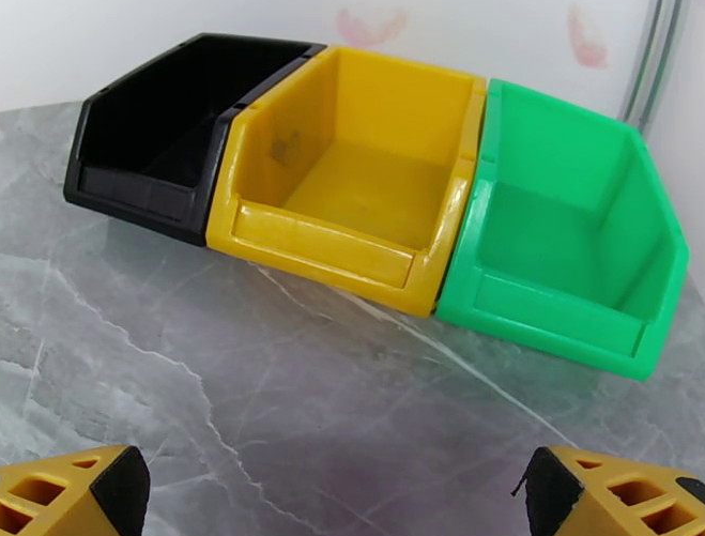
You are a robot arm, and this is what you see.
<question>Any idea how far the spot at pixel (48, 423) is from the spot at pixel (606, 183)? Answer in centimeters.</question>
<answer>38.9 cm.</answer>
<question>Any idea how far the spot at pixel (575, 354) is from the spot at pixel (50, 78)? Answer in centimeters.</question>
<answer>55.3 cm.</answer>
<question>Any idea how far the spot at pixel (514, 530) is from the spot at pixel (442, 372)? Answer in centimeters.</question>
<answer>8.8 cm.</answer>
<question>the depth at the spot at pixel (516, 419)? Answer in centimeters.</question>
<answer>19.9 cm.</answer>
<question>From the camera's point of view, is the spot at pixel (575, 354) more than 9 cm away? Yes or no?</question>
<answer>Yes.</answer>
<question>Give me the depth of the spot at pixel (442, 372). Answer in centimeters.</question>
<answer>21.6 cm.</answer>
